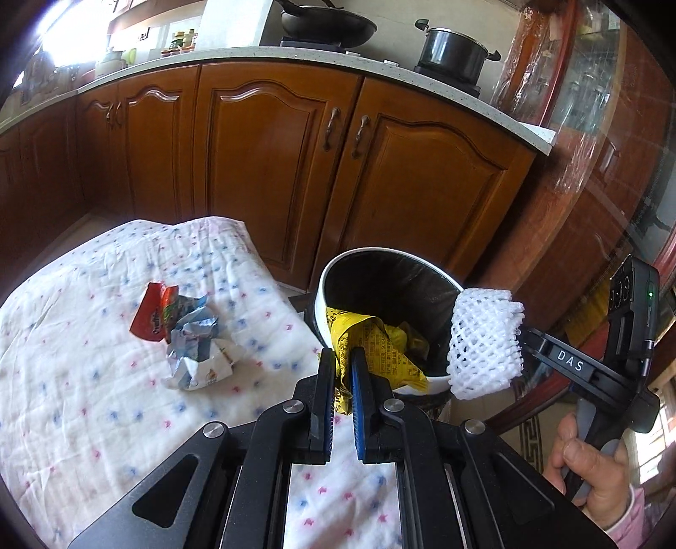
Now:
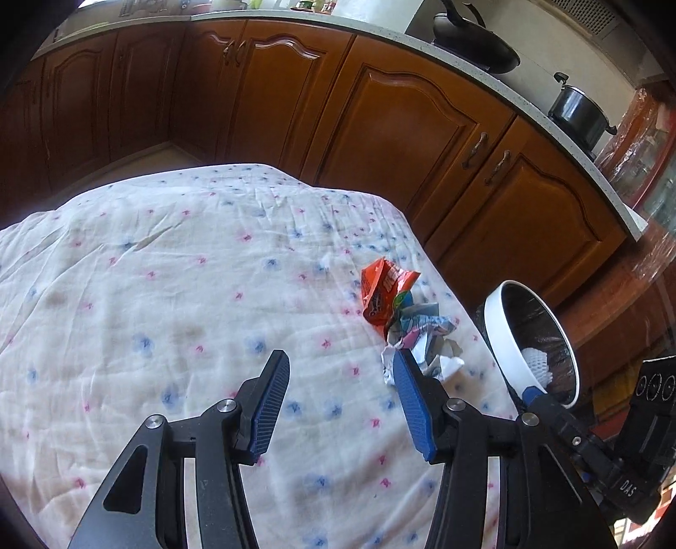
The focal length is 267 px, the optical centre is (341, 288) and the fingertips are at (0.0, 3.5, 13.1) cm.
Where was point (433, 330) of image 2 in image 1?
[183, 336]
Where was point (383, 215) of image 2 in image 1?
[208, 234]
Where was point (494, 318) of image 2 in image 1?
[320, 299]
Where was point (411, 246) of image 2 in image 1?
[229, 255]
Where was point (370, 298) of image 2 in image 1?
[152, 320]
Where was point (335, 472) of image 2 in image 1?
[140, 464]
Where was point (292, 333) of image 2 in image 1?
[114, 361]
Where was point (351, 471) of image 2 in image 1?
[151, 463]
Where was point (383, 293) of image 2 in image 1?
[160, 312]
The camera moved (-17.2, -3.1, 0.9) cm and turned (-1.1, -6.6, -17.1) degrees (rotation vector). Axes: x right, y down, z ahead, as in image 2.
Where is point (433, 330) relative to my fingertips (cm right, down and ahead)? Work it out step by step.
Same point in image 1: (183, 336)
Lens distortion: too large to triangulate
Depth ≈ 19.5 cm
Right of the camera ≈ 7.1 cm
Down from the camera ≈ 3.2 cm
Offset = (right, down, depth) - fingertips = (7.1, 3.2, 19.5) - (0.0, 3.5, 13.1) = (7.1, -0.3, 6.4) cm
Between the fingers? no
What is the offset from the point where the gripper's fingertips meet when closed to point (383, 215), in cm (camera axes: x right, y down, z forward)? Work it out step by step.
Same point in image 1: (208, 234)
Lens distortion: too large to triangulate
Depth ≈ 34.9 cm
Right of the camera ≈ 5.7 cm
Down from the camera ≈ -10.0 cm
Offset = (right, down, depth) - fingertips = (5.7, -10.0, 34.9) - (0.0, 3.5, 13.1) = (5.7, -13.5, 21.8) cm
Between the fingers? no
